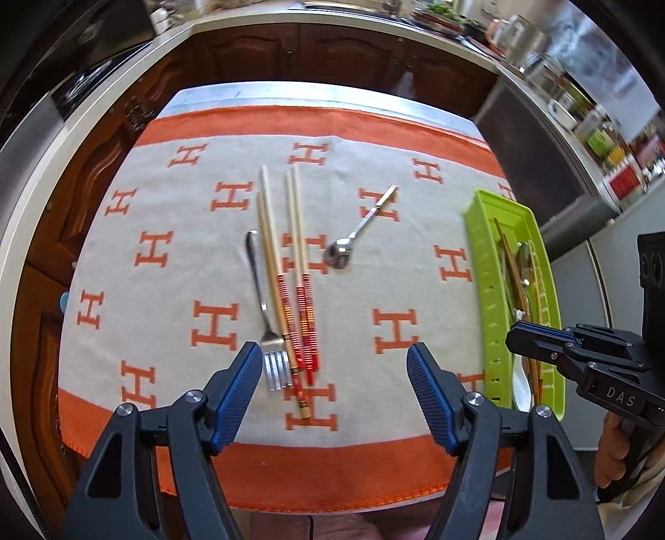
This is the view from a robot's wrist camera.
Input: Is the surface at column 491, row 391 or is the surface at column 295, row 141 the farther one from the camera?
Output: the surface at column 295, row 141
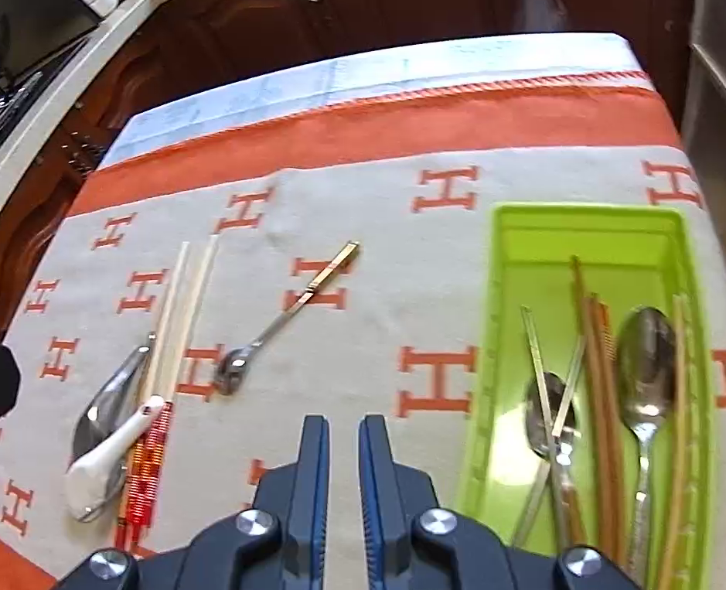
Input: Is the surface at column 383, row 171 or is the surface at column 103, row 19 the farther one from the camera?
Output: the surface at column 103, row 19
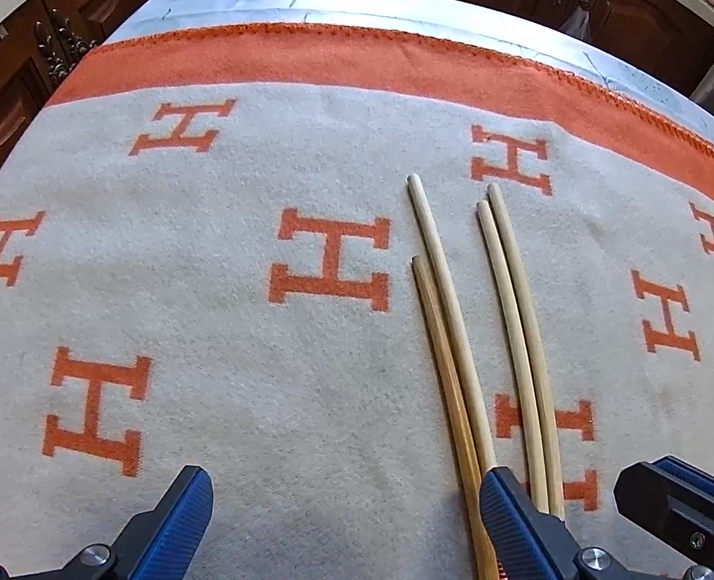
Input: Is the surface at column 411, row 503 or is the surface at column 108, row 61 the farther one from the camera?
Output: the surface at column 108, row 61
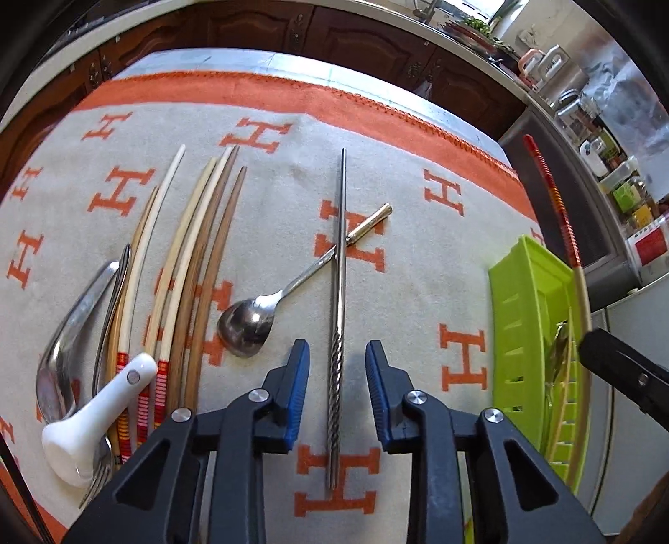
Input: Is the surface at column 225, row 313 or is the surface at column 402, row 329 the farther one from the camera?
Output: the surface at column 402, row 329
